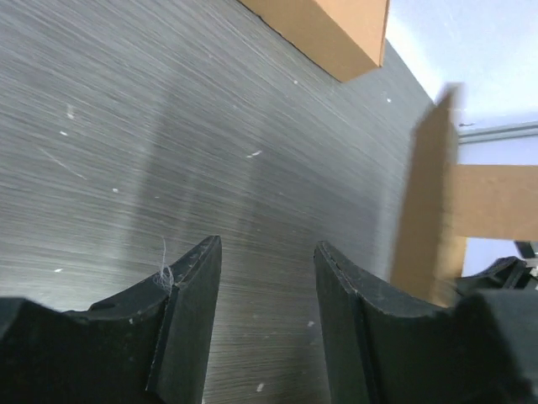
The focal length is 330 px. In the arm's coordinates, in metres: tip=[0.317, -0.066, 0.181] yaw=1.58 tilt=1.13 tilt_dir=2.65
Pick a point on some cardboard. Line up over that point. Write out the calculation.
Cardboard: at (339, 33)
Going straight down, the gripper lands at: (114, 227)
Gap right in the image ≈ 0.232 m
Gap up in the image ≈ 0.233 m
Image right, in the arm's axes = (cos(yaw), sin(yaw)) = (cos(1.58), sin(1.58)) = (-0.009, 1.000)
Image up, in the arm's axes = (-sin(yaw), cos(yaw)) = (-1.000, -0.009)
Move = gap right × image right + gap up × image up = 0.232 × (-0.009, 1.000) + 0.233 × (-1.000, -0.009) = (-0.235, 0.230) m
New position = tip + move = (0.317, -0.066) + (-0.235, 0.230) = (0.082, 0.164) m
Length of the move = √((-0.235)² + 0.230²) = 0.329 m
Lined up before moving (within 0.02 m)? 0.329 ≥ 0.02, so no
